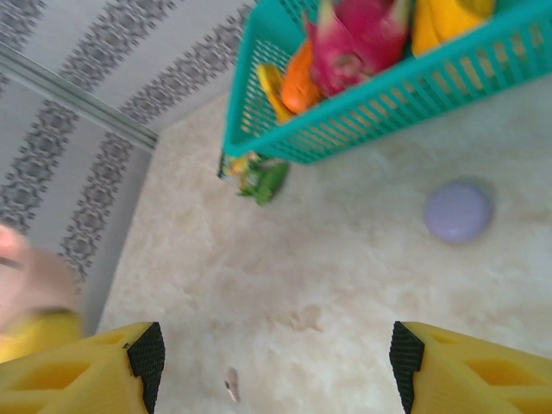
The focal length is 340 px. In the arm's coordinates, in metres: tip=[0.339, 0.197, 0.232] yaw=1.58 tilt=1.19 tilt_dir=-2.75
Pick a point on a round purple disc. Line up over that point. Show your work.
Round purple disc: at (458, 211)
Where the gripper would land: (493, 392)
Offset right in the image ≈ 0.022 m, after correcting for the viewing angle (in raw pixels, the point is left of the landing spot)
Offset up in the image ≈ 0.123 m
Image right, in the arm's axes = (cos(yaw), sin(yaw)) = (cos(1.58), sin(1.58)) = (-0.009, 1.000)
Image up, in the arm's axes = (-sin(yaw), cos(yaw)) = (-1.000, -0.009)
Move = offset right * image right + offset up * image up = 0.022 * (-0.009, 1.000) + 0.123 * (-1.000, -0.009) = (-0.123, 0.021) m
New position = tip + move = (0.339, 0.197) + (-0.123, 0.021) = (0.216, 0.218) m
Length of the move = sqrt((-0.123)^2 + 0.021^2) = 0.125 m
Lined up to begin with (within 0.02 m)? 0.125 >= 0.02, so no
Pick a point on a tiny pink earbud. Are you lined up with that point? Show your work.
Tiny pink earbud: at (231, 384)
Where the gripper would land: (493, 392)
Offset right in the image ≈ -0.251 m
Offset up in the image ≈ 0.025 m
Image right, in the arm's axes = (cos(yaw), sin(yaw)) = (cos(1.58), sin(1.58)) = (-0.009, 1.000)
Image up, in the arm's axes = (-sin(yaw), cos(yaw)) = (-1.000, -0.009)
Move = offset right * image right + offset up * image up = -0.251 * (-0.009, 1.000) + 0.025 * (-1.000, -0.009) = (-0.023, -0.251) m
New position = tip + move = (0.339, 0.197) + (-0.023, -0.251) = (0.316, -0.054) m
Length of the move = sqrt((-0.023)^2 + (-0.251)^2) = 0.252 m
Lined up (within 0.02 m)? 0.252 >= 0.02, so no
